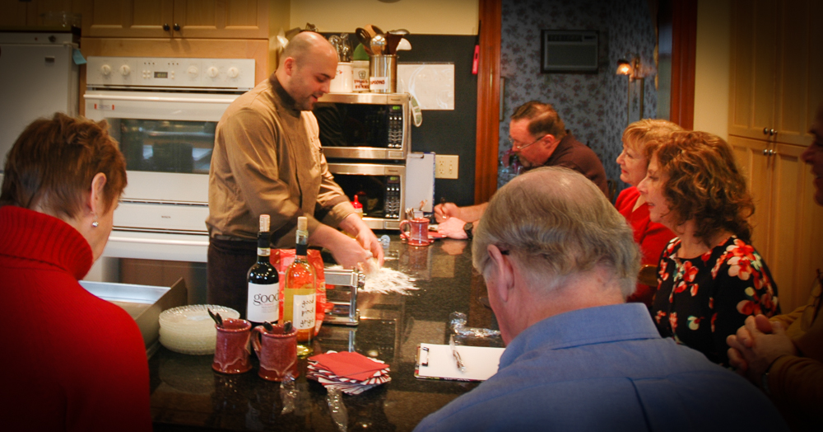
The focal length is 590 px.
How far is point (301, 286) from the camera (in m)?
1.484
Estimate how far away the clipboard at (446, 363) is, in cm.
145.6
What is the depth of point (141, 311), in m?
1.773
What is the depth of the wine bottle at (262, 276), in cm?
141.2
